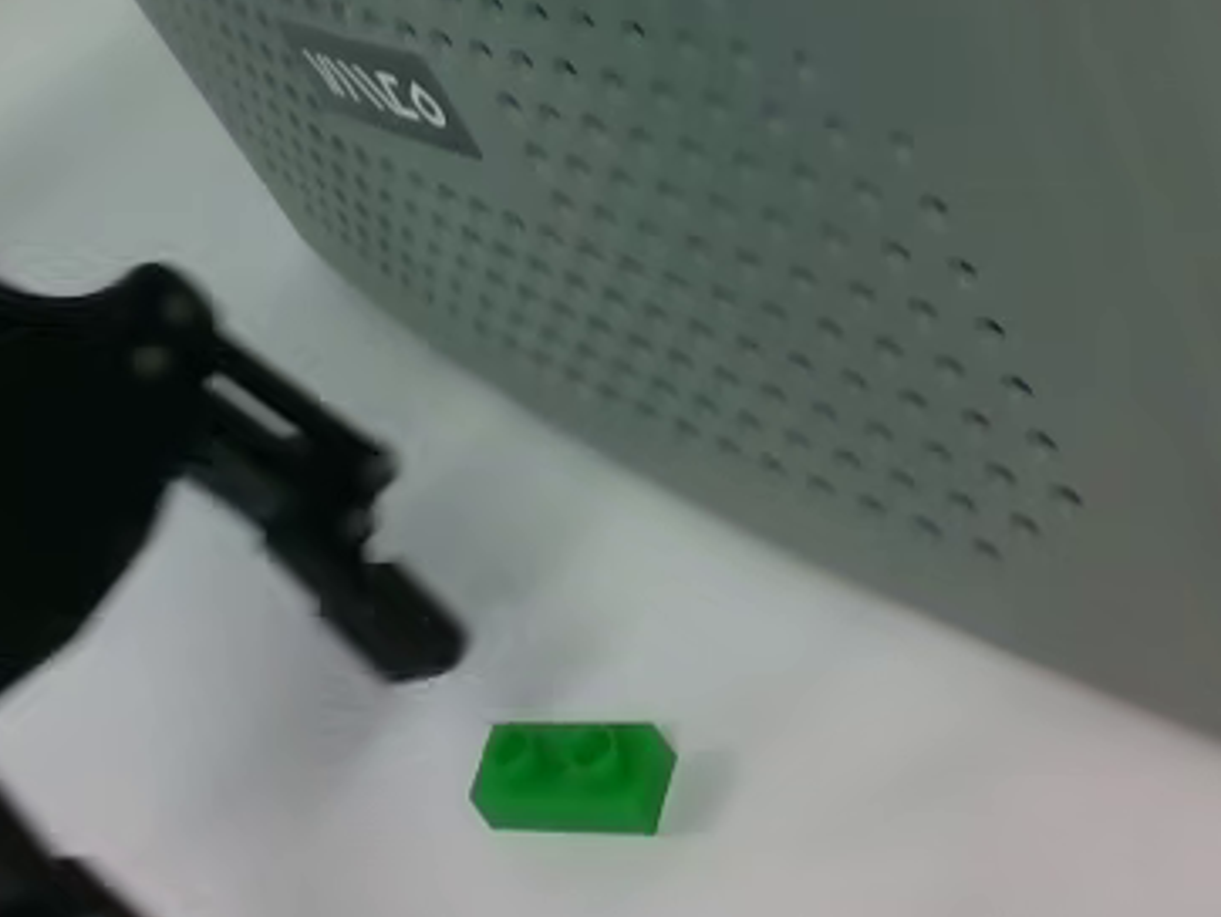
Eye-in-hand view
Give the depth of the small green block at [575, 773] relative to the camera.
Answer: 33.8 centimeters
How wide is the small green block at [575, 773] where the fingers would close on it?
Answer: 1.8 centimeters
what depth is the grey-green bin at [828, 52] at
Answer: 23.2 centimeters
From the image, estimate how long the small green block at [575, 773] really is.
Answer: 3.3 centimeters
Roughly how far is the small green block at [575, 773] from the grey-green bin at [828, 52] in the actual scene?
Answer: 15.4 centimeters
